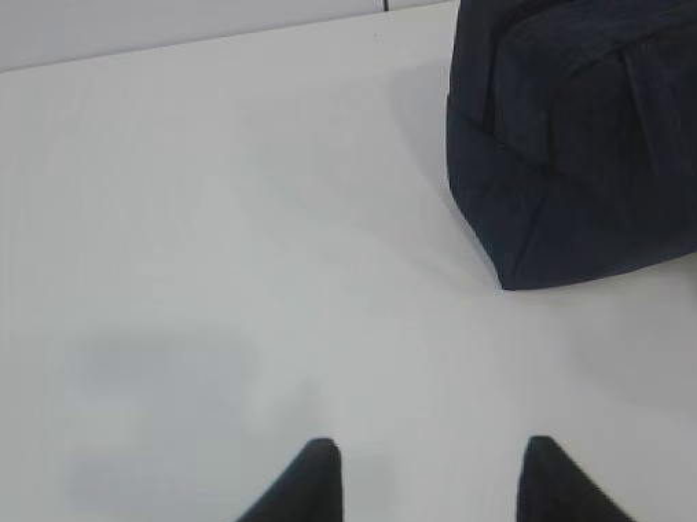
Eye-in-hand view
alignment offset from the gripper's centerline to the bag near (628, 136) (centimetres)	right by 10, then up by 3
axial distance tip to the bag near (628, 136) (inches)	9
